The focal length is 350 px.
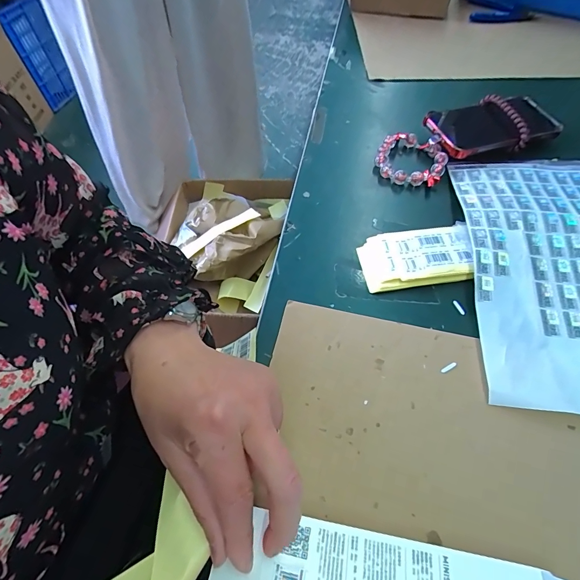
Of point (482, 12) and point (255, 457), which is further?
point (482, 12)

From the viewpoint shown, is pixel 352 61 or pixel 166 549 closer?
pixel 166 549

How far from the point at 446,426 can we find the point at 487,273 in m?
0.15

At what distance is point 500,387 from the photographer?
0.914 ft

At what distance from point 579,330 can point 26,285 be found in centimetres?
41.3

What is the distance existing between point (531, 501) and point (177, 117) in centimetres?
103.9

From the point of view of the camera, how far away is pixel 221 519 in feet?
0.62

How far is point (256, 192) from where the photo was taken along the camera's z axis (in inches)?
42.90

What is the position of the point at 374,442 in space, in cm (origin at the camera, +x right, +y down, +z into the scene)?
(6.6, 11.8, 26.7)

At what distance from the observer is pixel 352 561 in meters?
0.21

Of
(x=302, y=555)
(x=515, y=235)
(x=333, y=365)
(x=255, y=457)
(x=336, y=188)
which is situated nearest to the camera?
(x=255, y=457)

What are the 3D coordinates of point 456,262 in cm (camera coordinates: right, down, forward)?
(16.6, -2.8, 34.2)

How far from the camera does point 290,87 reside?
1.92 meters

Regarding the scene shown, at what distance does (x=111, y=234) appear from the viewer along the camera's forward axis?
11.48 inches

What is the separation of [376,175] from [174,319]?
12.01 inches

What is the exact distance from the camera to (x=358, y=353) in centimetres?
30.3

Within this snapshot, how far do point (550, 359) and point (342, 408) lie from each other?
0.596 ft

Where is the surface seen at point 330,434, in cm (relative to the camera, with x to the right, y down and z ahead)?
(3.2, 11.3, 26.9)

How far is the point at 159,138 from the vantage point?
37.06 inches

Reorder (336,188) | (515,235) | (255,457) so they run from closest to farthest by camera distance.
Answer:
1. (255,457)
2. (515,235)
3. (336,188)

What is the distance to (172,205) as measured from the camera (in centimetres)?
106.7

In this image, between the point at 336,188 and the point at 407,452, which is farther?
the point at 336,188

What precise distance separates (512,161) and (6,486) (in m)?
0.53
